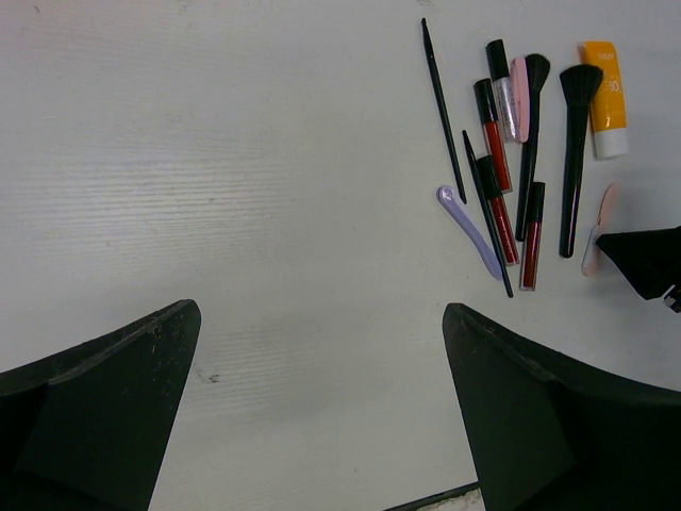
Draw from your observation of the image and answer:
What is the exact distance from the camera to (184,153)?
0.954ft

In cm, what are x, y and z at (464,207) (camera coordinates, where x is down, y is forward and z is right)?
(-4.8, 36.7, 11.3)

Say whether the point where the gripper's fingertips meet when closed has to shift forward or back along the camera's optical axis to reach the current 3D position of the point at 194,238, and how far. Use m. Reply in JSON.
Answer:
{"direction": "forward", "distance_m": 0.145}

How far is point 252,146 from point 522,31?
0.28 metres

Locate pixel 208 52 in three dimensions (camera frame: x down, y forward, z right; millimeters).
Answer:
(-149, 294, -91)

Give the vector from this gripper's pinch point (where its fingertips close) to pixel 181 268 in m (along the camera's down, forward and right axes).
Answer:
(-0.012, 0.143, -0.103)

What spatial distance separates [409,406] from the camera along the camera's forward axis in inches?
14.02

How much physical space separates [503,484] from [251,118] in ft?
0.92

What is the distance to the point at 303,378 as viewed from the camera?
0.32 meters

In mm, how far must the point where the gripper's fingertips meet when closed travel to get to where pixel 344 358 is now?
196

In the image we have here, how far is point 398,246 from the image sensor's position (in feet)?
1.15

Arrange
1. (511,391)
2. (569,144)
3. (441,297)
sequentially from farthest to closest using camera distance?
(569,144), (441,297), (511,391)

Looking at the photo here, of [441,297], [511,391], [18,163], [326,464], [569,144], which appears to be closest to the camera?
[511,391]

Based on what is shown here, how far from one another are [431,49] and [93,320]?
0.34 metres

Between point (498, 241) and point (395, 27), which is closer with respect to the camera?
point (395, 27)

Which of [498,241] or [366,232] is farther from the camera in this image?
[498,241]

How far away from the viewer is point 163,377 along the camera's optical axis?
12.0 centimetres

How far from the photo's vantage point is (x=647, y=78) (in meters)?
0.45

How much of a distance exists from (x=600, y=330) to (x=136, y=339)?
46.5 cm

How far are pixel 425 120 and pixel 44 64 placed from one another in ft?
0.91

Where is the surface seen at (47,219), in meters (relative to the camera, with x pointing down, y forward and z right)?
(-0.027, 0.264, -0.185)

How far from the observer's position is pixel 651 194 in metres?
0.45

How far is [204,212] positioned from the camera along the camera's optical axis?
297 millimetres

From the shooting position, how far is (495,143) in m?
0.37

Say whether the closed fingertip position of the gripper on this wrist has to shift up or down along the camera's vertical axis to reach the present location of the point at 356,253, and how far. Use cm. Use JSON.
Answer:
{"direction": "up", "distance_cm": 2.3}

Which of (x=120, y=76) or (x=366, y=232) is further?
(x=366, y=232)

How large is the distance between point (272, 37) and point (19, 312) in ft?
0.84
